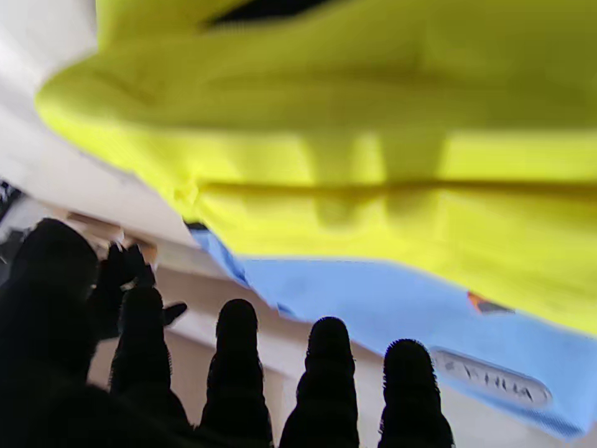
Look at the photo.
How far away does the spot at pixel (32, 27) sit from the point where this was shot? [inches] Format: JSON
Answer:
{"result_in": 8.8}
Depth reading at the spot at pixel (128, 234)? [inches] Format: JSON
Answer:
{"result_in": 35.2}
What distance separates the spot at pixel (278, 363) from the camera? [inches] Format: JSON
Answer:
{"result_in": 25.2}
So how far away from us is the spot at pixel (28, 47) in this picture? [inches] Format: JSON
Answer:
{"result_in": 9.8}
